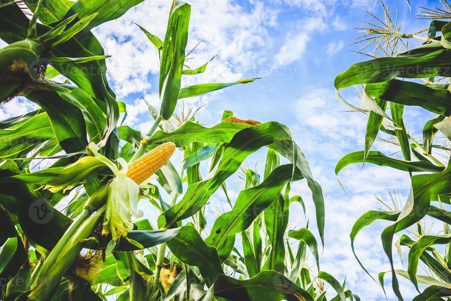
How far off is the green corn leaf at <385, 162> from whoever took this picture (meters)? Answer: 1.343 m.
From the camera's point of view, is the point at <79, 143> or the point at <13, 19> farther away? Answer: The point at <79, 143>.
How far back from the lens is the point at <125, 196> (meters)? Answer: 0.845 m.
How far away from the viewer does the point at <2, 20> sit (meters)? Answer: 0.921 m.
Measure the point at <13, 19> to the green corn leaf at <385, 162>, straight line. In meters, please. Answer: 1.481 m.
